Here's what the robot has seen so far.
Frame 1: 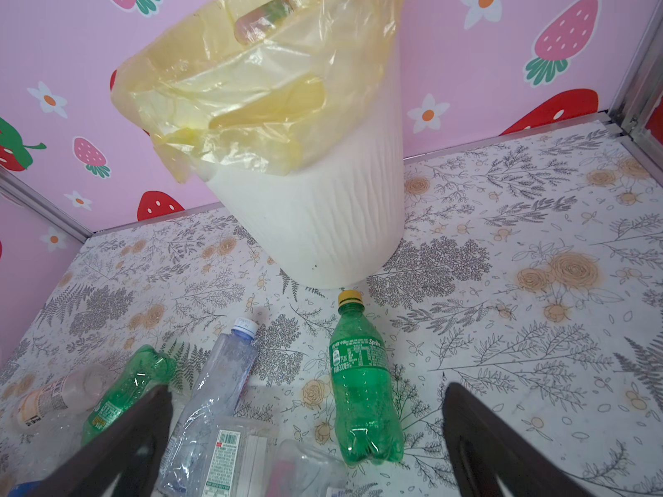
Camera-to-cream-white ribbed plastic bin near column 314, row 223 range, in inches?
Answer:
11.3
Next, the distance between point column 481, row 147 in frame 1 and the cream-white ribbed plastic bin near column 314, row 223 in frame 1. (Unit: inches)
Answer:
13.7
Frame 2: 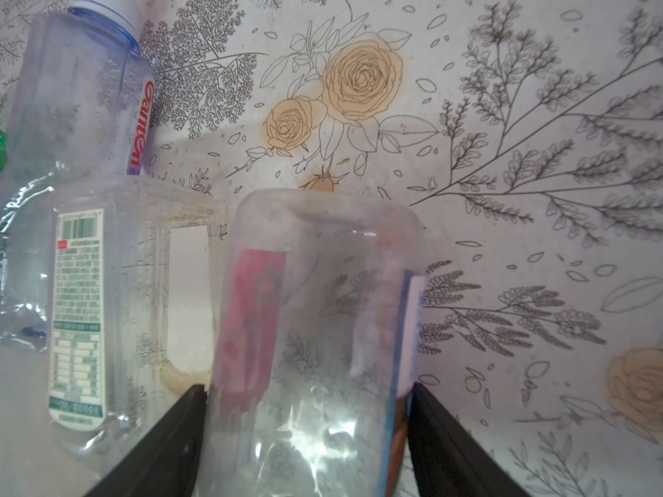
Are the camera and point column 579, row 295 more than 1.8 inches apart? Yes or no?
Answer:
yes
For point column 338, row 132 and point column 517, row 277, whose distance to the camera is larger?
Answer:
point column 338, row 132
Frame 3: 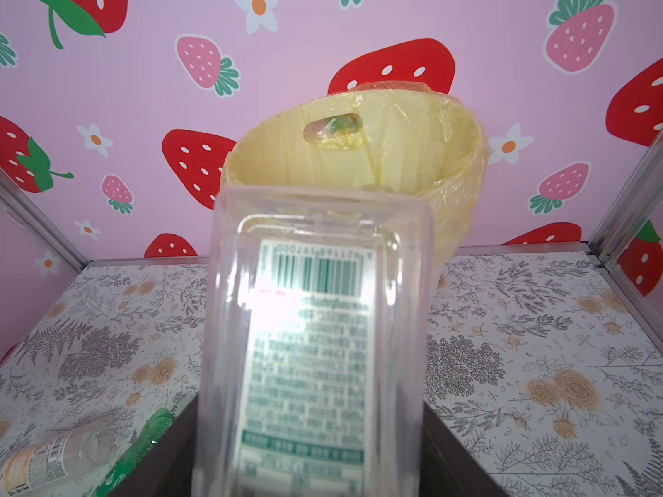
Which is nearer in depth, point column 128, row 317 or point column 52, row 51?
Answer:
point column 52, row 51
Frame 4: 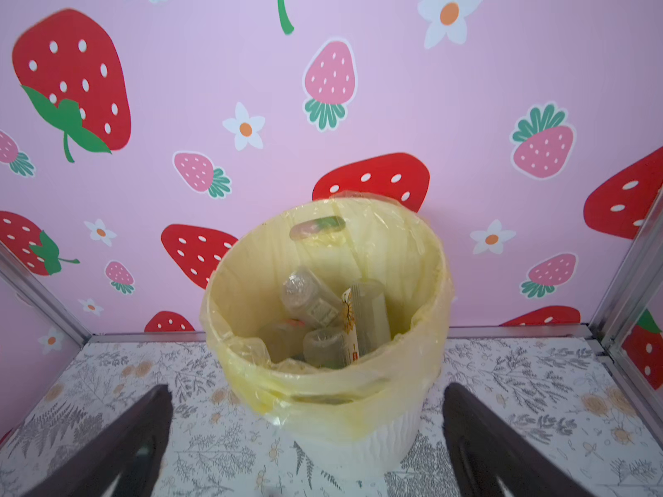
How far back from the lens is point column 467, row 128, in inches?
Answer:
14.8
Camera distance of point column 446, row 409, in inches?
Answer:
3.8
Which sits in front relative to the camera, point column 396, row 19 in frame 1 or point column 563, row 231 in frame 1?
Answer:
point column 396, row 19 in frame 1
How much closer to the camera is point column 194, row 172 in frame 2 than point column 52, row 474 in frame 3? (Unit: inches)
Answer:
7.0
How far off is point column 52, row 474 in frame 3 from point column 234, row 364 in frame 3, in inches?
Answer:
19.8
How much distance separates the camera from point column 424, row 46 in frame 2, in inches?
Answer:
5.2
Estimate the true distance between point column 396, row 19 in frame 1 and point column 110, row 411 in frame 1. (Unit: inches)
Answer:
19.2
